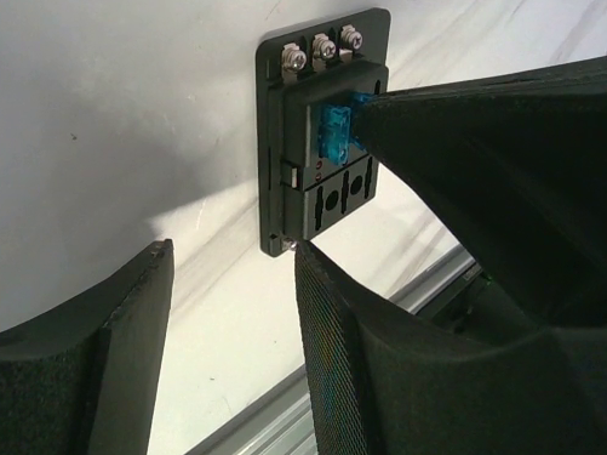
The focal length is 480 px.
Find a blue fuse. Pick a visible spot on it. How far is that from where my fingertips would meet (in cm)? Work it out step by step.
Where the fingertips would meet: pixel (213, 246), depth ≈ 15.0 cm
Blue fuse: pixel (335, 117), depth ≈ 15.1 cm
Ahead = object depth − fingertip depth = 15.1 − 15.0 = 0.1 cm
Right of the fingertips ≈ 3.9 cm
Down from the fingertips ≈ -4.1 cm
Total distance = √(ahead² + right² + down²) = √(0.1² + 3.9² + (-4.1)²) = 5.7 cm
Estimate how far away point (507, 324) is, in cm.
39.1
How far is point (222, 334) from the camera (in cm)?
19.6
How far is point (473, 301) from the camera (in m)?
0.401
